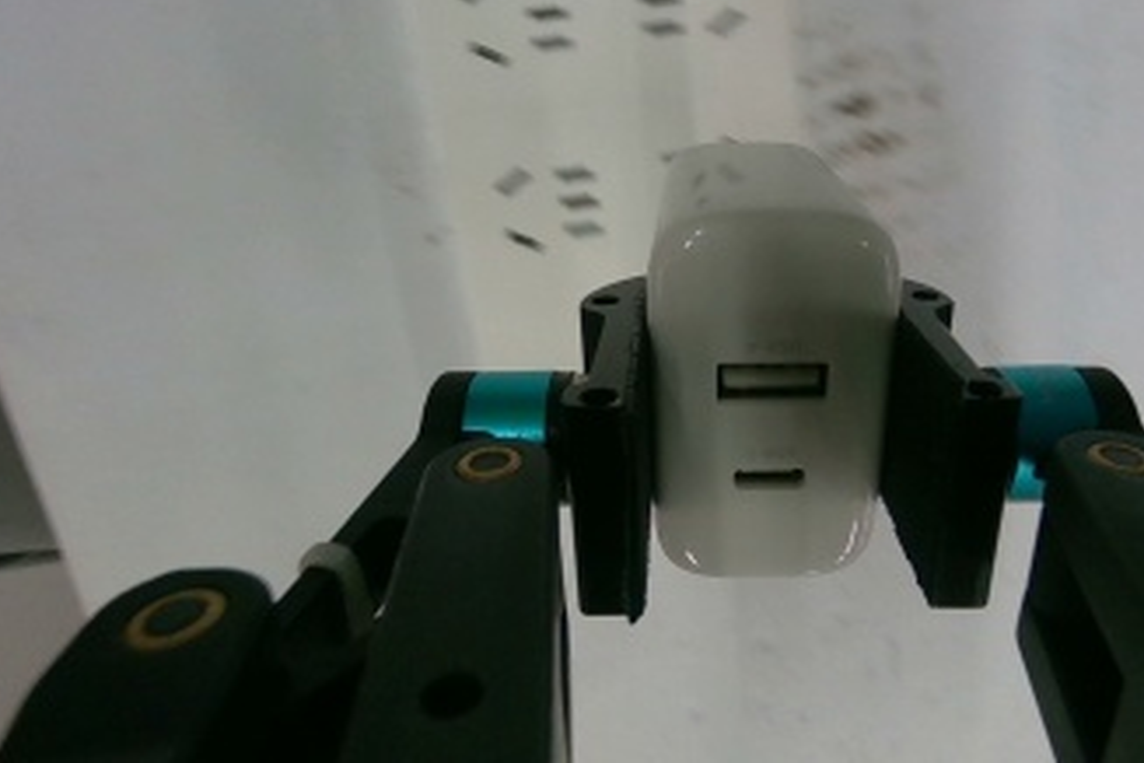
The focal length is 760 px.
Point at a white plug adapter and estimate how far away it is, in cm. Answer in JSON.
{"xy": [774, 281], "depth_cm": 9.2}
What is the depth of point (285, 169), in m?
0.20
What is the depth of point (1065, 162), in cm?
21.9
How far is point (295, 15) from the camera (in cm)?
18.8
